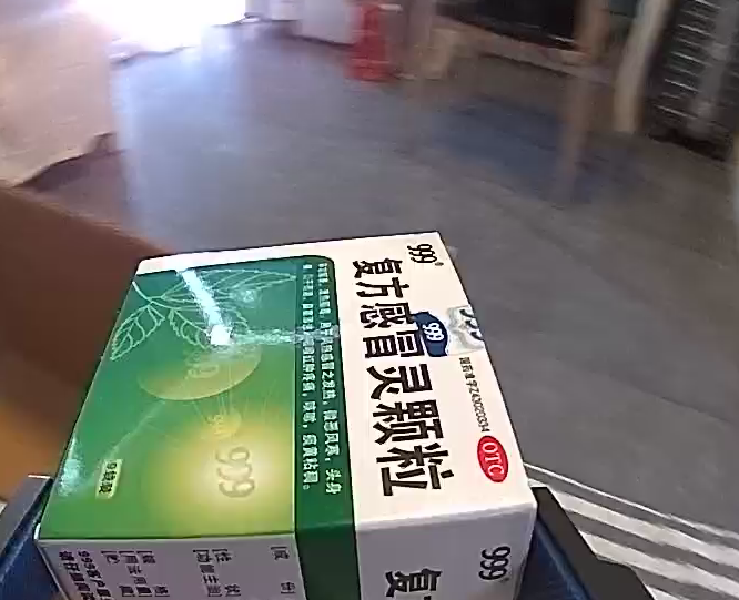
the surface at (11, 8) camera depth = 118 cm
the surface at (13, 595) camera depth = 8 cm
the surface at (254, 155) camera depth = 176 cm
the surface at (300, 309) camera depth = 13 cm
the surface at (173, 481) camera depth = 10 cm
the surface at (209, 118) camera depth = 195 cm
